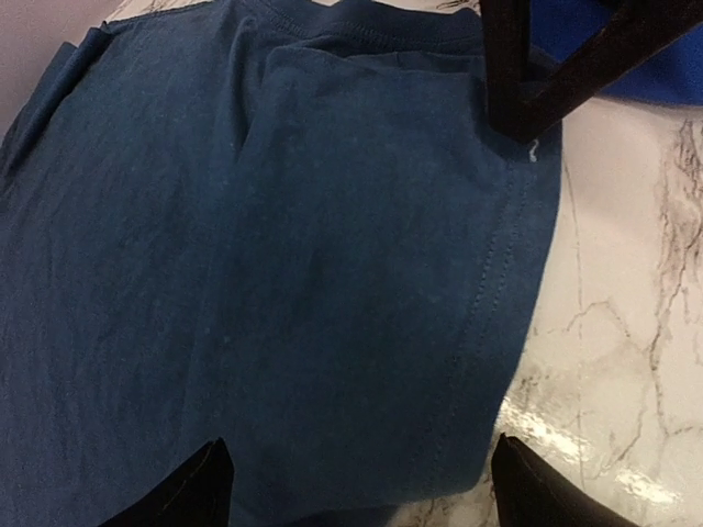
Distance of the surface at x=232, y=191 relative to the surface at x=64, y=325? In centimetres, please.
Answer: 13.5
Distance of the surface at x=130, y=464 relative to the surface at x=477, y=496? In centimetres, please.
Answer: 15.4
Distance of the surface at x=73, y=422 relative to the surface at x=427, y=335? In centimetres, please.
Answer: 19.1
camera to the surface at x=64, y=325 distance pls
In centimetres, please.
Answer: 16.5
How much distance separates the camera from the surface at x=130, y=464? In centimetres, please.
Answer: 13.7
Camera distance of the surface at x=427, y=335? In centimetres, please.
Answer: 11.7
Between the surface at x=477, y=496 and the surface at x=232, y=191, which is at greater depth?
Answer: surface at x=232, y=191
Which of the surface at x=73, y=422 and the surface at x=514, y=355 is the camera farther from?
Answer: surface at x=73, y=422
